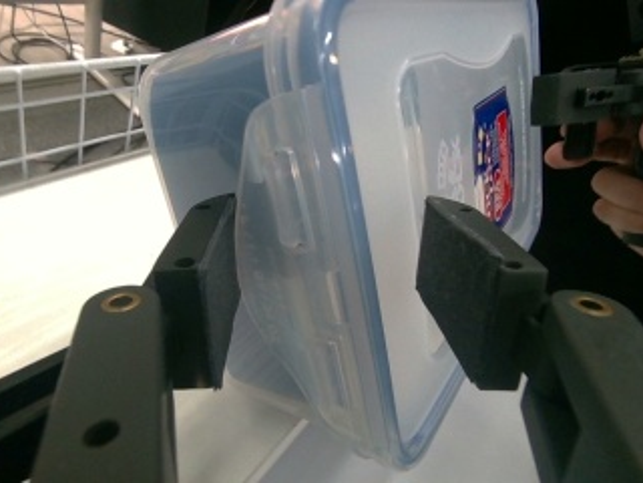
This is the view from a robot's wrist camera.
(1) The container at 348,202 and pixel 615,192: which one is nearer to the camera?
Solution: container at 348,202
(2) how far away is pixel 469,439 from the camera in this shot
Report lengths in inches. Just the number.
Solution: 16.9
(3) The container at 348,202 is how far from pixel 157,385, in inches? Just the number.
Solution: 2.3
(4) What depth would a depth sensor at the camera report for pixel 131,353, in inches? Just the number.
Solution: 2.3
